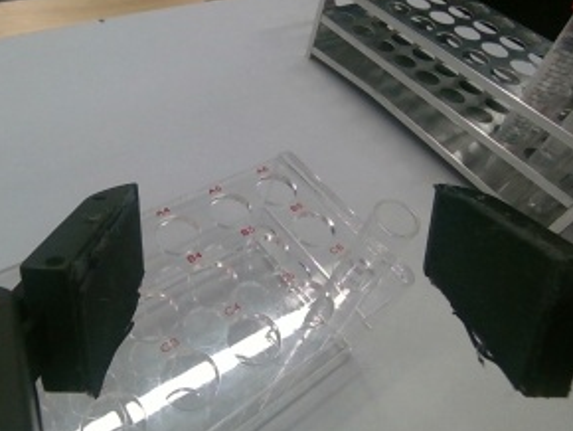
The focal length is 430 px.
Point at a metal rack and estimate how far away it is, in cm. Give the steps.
Position in the image: (413, 70)
Opposite edges: (427, 142), (518, 25)
Span in pixels = √((518 - 427)² + (142 - 25)²) = 148 px
Physical span ≈ 11.6 cm
Depth = focal length × physical span / span in pixels = 430 × 11.6 / 148 = 33.7 cm
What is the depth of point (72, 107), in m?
0.304
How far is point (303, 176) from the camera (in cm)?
18.9
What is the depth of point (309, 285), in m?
0.157
